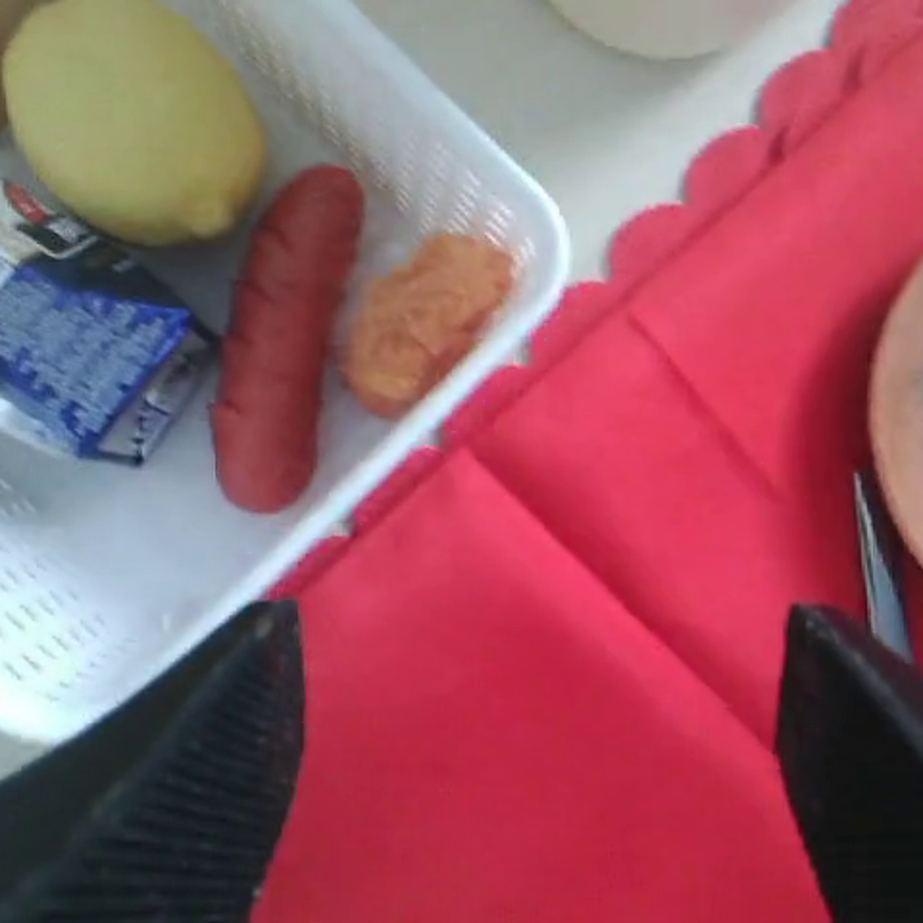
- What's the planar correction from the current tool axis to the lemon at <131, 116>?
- left: 9.7 cm / up: 6.0 cm
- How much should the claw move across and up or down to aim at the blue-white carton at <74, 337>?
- left: 10.8 cm / up: 1.3 cm
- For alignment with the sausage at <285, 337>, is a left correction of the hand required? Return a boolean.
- true
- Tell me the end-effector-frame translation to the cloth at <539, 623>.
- left: 0.2 cm / down: 7.8 cm / forward: 13.1 cm
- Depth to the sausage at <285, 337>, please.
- 24.5 cm
